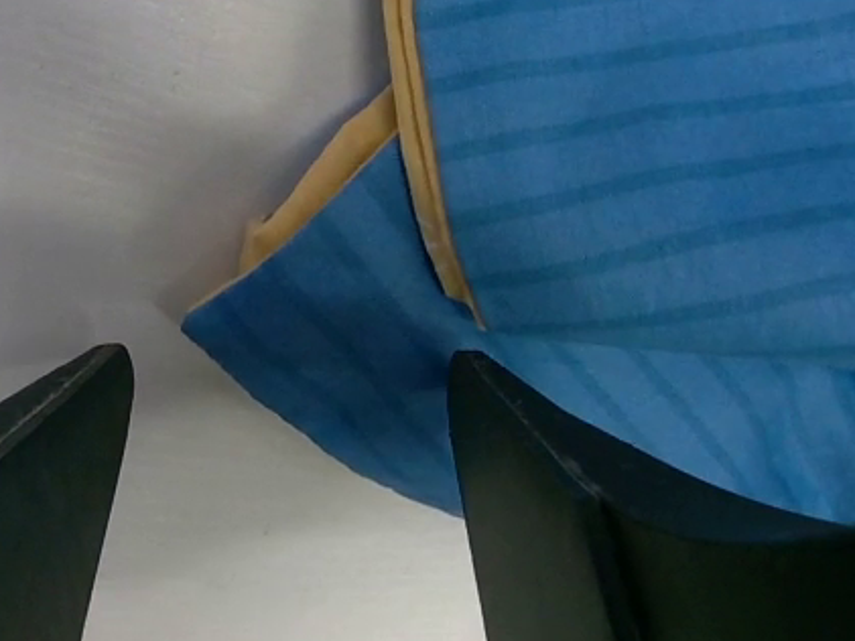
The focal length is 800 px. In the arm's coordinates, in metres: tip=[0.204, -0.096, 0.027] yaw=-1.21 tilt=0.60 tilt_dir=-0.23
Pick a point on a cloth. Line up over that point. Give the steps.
Cloth: at (677, 161)
Where the gripper would land: (278, 348)
Offset right in the image ~ 0.079 m
Offset up in the image ~ 0.033 m
Image right, in the arm's axes = (cos(yaw), sin(yaw)) = (cos(-1.21), sin(-1.21)) = (0.353, -0.936)
Image up, in the arm's axes = (-sin(yaw), cos(yaw)) = (0.936, 0.353)
Move = offset right * image right + offset up * image up = 0.079 * (0.353, -0.936) + 0.033 * (0.936, 0.353) = (0.059, -0.062) m
Goal = tip + move = (0.204, -0.096) + (0.059, -0.062) = (0.263, -0.158) m
Distance to move = sqrt(0.059**2 + (-0.062)**2) = 0.086 m
Lined up already (within 0.02 m)? 0.086 >= 0.02, so no
